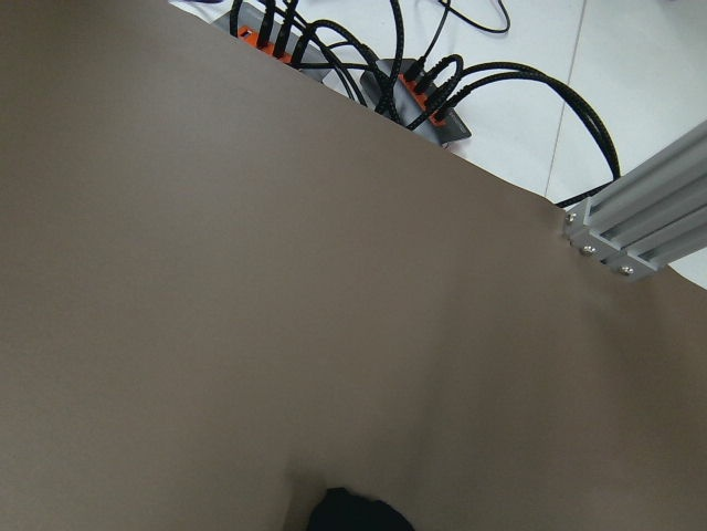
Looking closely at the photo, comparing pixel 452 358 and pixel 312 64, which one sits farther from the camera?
pixel 312 64

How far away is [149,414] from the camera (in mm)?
247

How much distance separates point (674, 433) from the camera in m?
0.347

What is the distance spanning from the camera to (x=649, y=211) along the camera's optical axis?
32.3 centimetres

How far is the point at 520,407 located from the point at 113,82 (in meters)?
0.316

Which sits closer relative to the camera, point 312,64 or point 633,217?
point 633,217

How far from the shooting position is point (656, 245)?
34.0 cm

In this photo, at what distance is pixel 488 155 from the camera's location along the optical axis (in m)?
0.489

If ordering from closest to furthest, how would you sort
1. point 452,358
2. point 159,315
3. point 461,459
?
point 159,315, point 461,459, point 452,358

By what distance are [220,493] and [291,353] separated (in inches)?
3.02

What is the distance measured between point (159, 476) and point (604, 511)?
0.830ft

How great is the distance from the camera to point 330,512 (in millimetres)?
256

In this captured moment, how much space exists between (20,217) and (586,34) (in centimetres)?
62.9

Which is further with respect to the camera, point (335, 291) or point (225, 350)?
point (335, 291)

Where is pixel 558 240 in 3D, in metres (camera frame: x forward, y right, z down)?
(0.374, 0.149, -0.020)

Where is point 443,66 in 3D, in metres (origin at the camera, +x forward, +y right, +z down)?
(0.427, 0.074, -0.167)

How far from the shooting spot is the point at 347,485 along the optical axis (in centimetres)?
26.4

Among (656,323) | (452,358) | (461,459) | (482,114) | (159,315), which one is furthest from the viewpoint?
(482,114)

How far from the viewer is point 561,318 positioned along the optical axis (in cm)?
35.1

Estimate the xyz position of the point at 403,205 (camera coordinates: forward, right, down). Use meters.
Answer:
(0.344, 0.033, -0.042)

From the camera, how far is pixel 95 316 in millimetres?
255

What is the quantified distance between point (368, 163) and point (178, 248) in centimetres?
13.8

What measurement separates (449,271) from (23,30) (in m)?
0.297
